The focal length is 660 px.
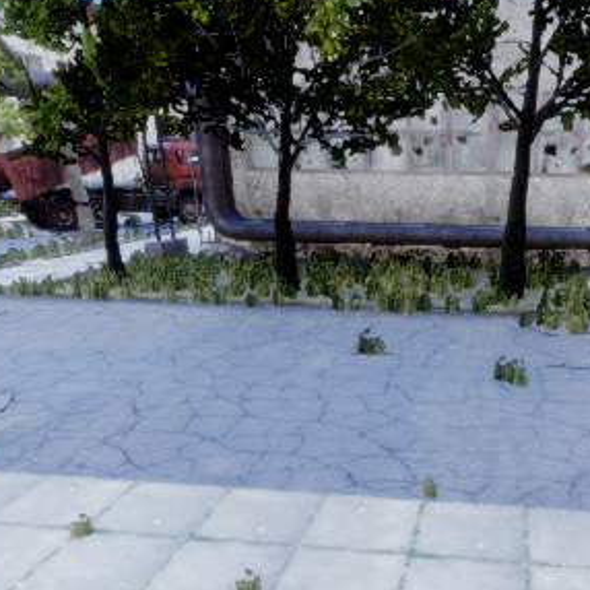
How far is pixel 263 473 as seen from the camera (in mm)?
7083

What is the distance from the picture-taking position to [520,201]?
1553 cm

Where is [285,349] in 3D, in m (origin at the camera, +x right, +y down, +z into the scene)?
(-0.10, 1.02, 12.03)

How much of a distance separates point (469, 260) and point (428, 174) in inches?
127

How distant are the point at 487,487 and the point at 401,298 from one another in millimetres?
8911

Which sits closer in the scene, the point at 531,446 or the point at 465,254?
the point at 531,446

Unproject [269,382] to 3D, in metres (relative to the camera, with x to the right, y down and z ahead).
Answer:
(-0.34, 1.36, 10.20)

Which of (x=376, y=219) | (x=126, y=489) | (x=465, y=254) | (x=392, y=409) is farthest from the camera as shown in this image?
(x=376, y=219)

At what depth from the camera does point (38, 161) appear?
103 ft

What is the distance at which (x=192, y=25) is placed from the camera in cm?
1593

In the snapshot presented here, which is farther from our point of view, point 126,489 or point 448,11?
point 448,11

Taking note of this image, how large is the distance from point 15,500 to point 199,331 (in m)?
6.91

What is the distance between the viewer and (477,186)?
70.8 feet

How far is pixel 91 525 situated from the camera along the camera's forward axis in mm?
6062

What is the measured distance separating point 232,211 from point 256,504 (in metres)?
17.4

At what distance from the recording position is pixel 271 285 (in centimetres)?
1768

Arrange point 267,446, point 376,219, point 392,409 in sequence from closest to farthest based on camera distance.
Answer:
1. point 267,446
2. point 392,409
3. point 376,219

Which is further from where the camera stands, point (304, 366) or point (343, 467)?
point (304, 366)

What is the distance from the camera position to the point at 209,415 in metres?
8.93

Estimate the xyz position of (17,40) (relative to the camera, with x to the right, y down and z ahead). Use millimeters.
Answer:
(-17433, -15975, 53136)

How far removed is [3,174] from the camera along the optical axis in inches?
1323

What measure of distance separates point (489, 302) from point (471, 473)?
8.53 meters

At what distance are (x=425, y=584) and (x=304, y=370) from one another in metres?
6.07
